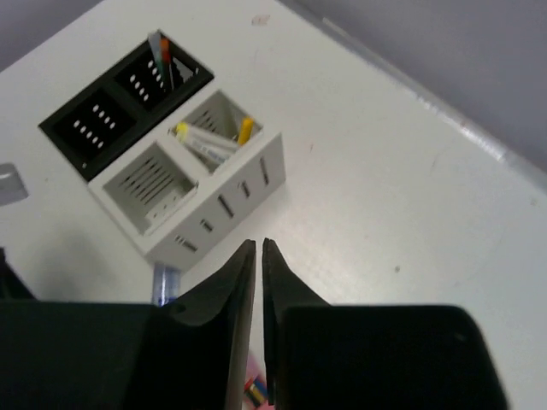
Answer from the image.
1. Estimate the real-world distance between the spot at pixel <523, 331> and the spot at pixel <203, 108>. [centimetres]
46
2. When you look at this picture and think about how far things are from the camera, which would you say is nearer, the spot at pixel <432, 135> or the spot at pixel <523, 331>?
spot at pixel <523, 331>
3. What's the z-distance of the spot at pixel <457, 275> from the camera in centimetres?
42
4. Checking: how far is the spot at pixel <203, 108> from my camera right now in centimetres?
38
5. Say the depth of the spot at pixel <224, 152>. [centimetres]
41
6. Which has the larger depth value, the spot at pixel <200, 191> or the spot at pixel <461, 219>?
spot at pixel <461, 219>
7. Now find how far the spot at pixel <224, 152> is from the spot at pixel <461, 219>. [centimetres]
32
